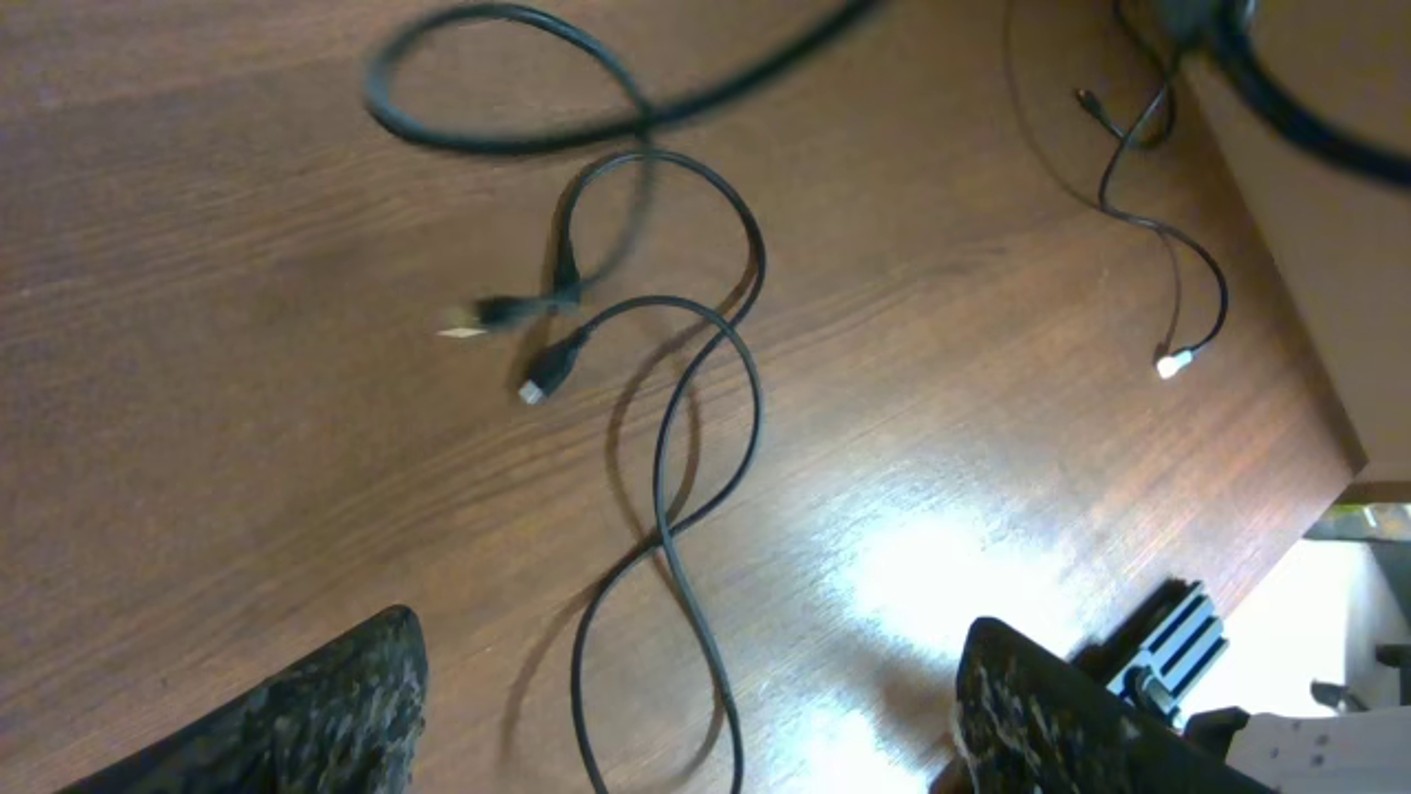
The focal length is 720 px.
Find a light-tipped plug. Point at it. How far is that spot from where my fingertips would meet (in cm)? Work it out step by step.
Where the fingertips would meet: pixel (699, 651), depth ≈ 9.5 cm
Light-tipped plug: pixel (552, 365), depth ≈ 42.7 cm
Forward = object depth − fingertip depth = 42.7 − 9.5 = 33.2 cm
Right of the fingertips ≈ -9.1 cm
Down from the fingertips ≈ -5.4 cm
Total distance = √(forward² + right² + down²) = √(33.2² + (-9.1)² + (-5.4)²) = 34.8 cm
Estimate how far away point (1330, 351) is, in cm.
75.3
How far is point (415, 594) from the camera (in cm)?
37.8
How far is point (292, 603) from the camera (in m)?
0.355
